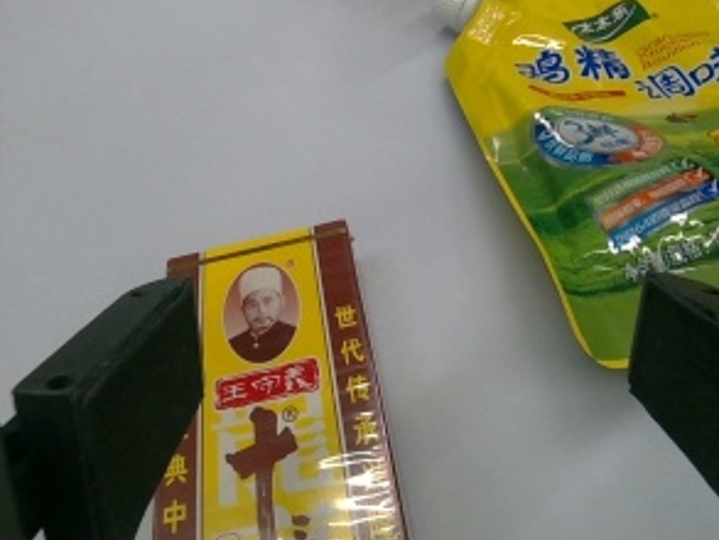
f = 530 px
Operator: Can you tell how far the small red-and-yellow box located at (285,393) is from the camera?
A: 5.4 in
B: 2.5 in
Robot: A
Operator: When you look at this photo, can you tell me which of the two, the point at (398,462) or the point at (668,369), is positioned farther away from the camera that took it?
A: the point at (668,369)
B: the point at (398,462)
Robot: B
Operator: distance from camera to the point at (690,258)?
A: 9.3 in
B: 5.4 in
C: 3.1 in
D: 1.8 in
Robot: B
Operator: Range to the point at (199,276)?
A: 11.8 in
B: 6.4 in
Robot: B
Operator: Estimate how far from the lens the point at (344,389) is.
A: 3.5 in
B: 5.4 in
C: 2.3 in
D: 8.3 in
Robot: B
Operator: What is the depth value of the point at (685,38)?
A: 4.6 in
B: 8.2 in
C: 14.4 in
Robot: B
